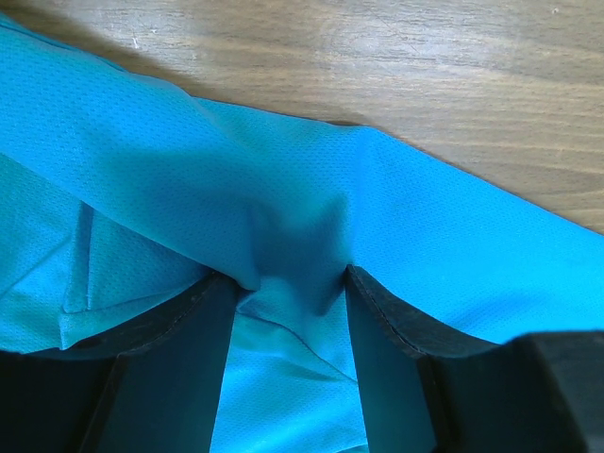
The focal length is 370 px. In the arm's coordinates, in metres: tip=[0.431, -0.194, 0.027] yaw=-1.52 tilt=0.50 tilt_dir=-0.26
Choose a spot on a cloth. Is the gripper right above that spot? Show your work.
Cloth: at (139, 186)
Going straight down, the gripper lands at: (290, 272)
Gap right in the picture ≈ -0.048 m
Gap up in the picture ≈ 0.042 m
Picture right, in the arm's axes = (cos(yaw), sin(yaw)) = (cos(-1.52), sin(-1.52)) = (0.051, -0.999)
Picture up, in the arm's axes = (-sin(yaw), cos(yaw)) = (0.999, 0.051)
Move = gap right × picture right + gap up × picture up = -0.048 × (0.051, -0.999) + 0.042 × (0.999, 0.051) = (0.040, 0.050) m
New position = tip + move = (0.431, -0.194) + (0.040, 0.050) = (0.471, -0.144) m
Length of the move = √(0.040² + 0.050²) = 0.064 m
Lined up (within 0.02 m)? 0.064 ≥ 0.02, so no
